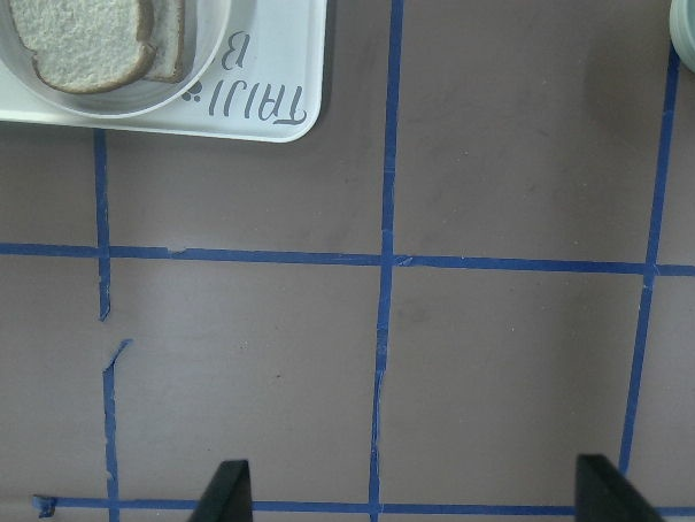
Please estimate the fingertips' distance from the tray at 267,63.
about 37.3 centimeters
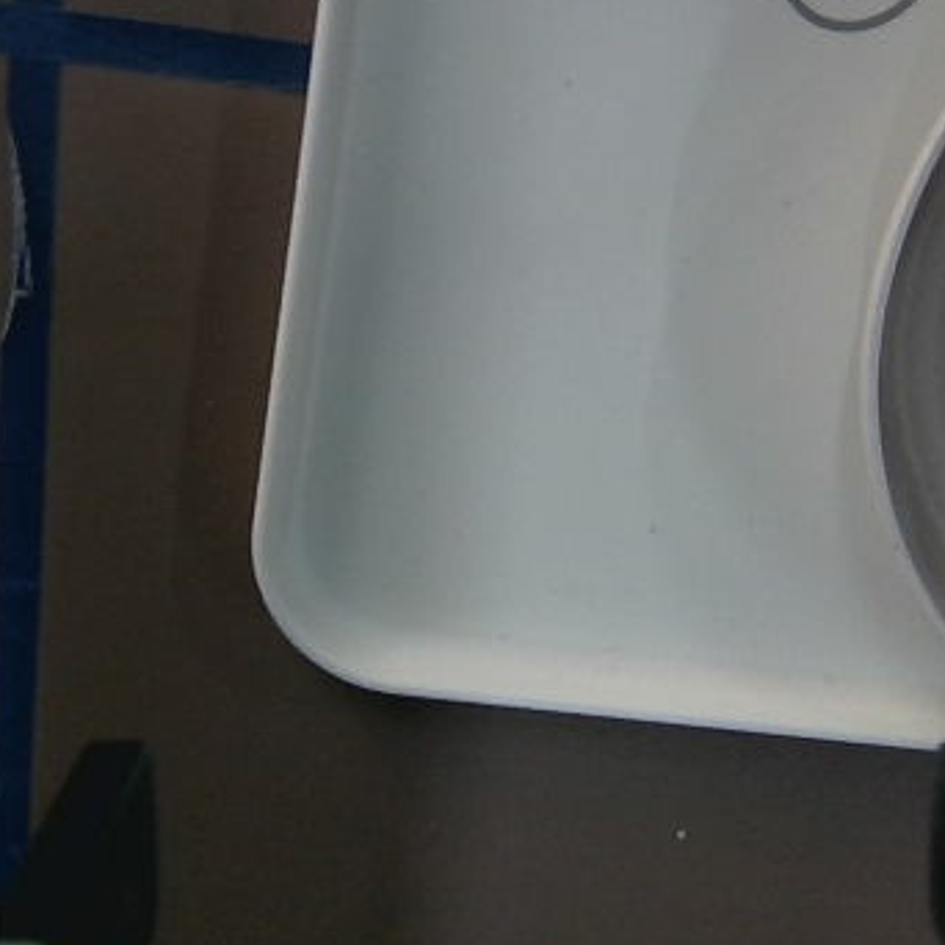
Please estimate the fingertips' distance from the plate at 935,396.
about 15.7 centimeters
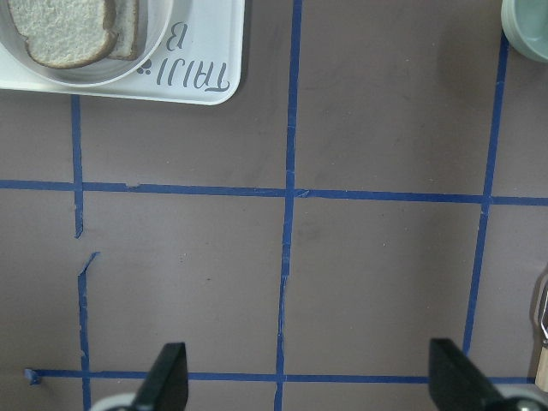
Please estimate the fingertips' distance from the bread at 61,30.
about 40.4 centimeters
